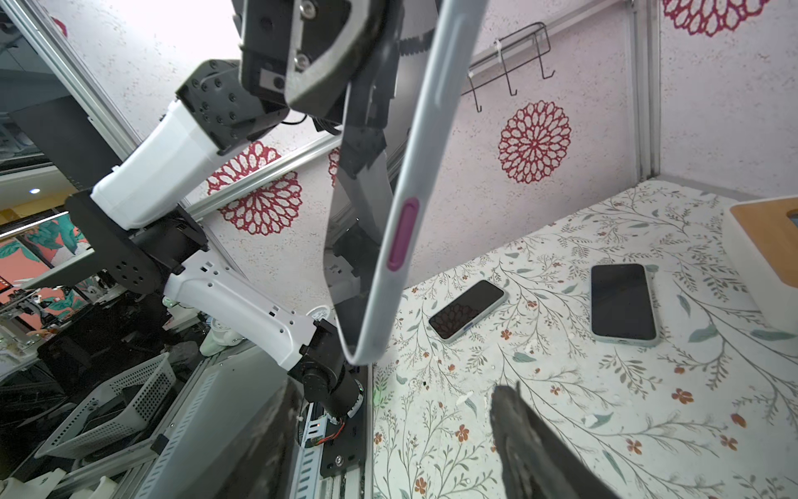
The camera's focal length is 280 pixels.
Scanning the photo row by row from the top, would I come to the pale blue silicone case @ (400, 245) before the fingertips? yes
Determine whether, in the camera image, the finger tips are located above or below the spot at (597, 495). above
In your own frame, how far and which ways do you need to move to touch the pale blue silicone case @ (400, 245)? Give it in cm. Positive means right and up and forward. (+0.1, +4.8, +1.7)
